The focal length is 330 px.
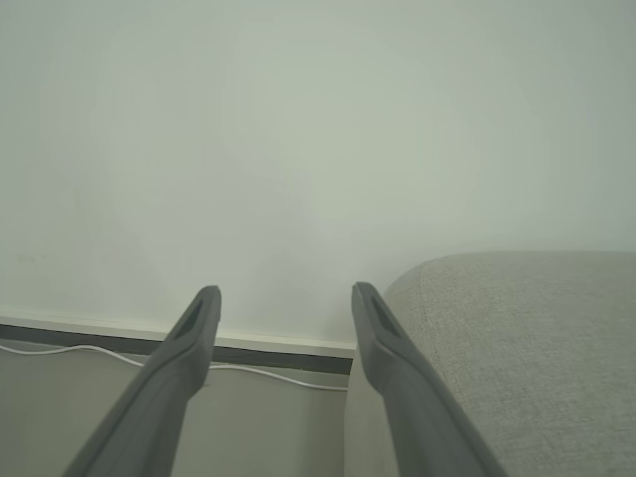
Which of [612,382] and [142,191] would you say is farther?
[142,191]

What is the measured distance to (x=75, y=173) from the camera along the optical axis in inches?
16.95

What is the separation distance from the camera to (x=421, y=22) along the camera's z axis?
34.7cm

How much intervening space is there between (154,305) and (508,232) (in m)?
0.561

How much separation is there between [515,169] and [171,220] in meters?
0.452

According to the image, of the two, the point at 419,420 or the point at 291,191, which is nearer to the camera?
the point at 419,420

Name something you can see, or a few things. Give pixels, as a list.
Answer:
- white cable (92, 348)

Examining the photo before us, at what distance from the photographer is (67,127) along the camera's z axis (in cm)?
40.0

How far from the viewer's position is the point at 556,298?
232mm

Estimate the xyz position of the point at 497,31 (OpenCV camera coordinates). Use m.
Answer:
(0.174, -0.202, 0.349)

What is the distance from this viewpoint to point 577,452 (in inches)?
5.56

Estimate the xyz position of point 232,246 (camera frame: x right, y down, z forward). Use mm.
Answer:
(-130, 11, 481)

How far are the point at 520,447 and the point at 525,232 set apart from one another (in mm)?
367

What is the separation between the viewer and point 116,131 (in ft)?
1.318

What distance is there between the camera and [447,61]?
363 millimetres

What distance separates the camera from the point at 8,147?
41.3 cm

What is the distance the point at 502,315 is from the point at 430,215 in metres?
0.237

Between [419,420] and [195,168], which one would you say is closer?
[419,420]
